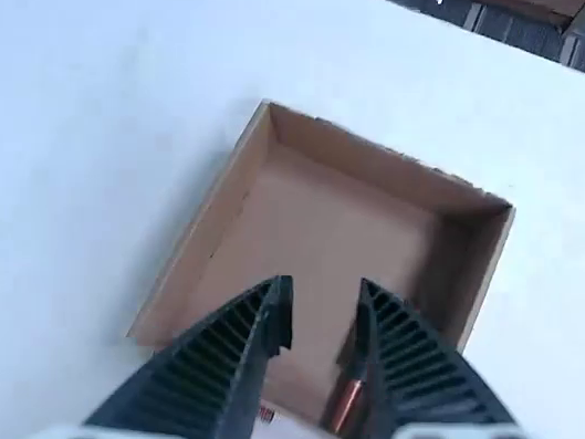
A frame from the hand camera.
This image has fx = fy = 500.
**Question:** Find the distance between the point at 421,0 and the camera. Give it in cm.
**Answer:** 111.7 centimetres

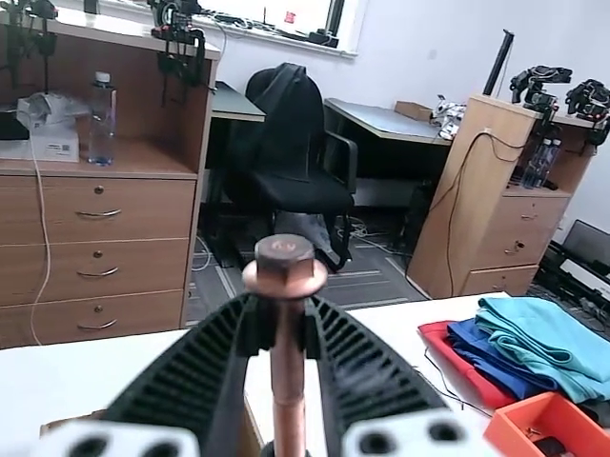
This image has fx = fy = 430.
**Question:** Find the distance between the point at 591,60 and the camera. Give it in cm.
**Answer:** 238.4 centimetres

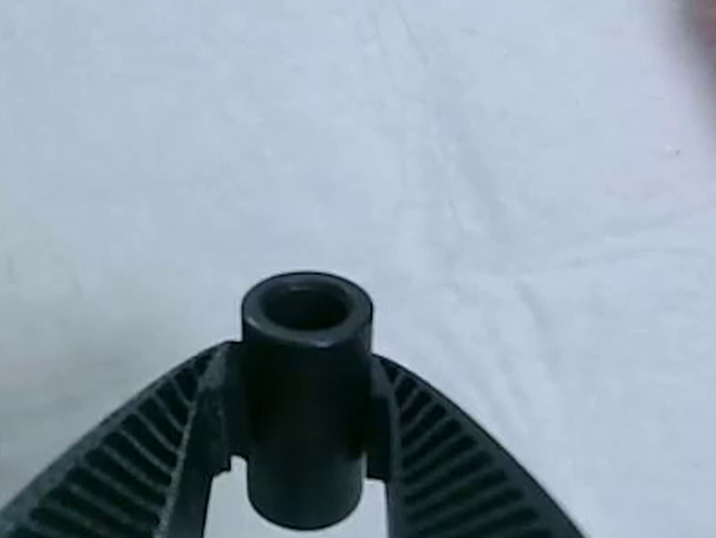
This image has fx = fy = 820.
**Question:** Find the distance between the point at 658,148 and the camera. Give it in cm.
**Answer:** 22.6 centimetres

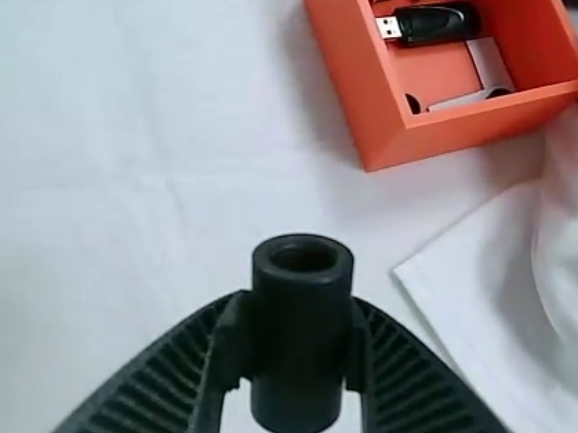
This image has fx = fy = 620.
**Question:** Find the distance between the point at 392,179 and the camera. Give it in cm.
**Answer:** 29.5 centimetres

